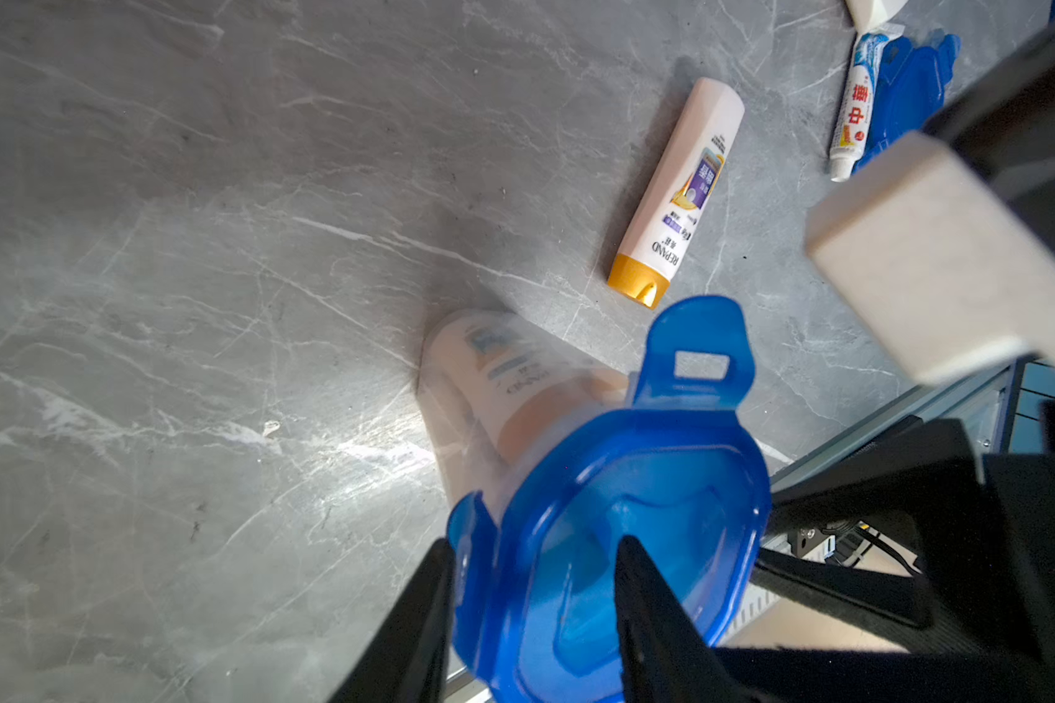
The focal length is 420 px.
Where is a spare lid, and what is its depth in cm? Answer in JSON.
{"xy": [917, 80], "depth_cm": 31.6}
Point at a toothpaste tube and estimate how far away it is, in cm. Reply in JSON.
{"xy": [854, 99], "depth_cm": 29.1}
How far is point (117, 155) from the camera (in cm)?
15.2
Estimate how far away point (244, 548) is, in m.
0.202
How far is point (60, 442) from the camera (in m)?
0.164
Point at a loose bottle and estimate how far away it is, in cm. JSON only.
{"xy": [678, 183], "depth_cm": 22.7}
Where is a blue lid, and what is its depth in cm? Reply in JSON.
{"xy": [632, 505], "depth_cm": 9.8}
